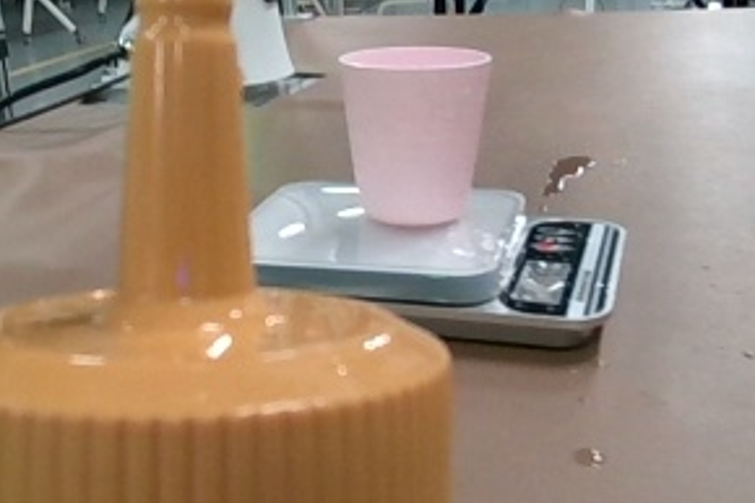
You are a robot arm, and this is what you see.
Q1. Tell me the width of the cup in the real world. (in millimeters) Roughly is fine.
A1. 66 mm

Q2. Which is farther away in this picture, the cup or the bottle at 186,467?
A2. The cup

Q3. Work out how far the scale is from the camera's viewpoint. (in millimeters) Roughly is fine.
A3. 490 mm

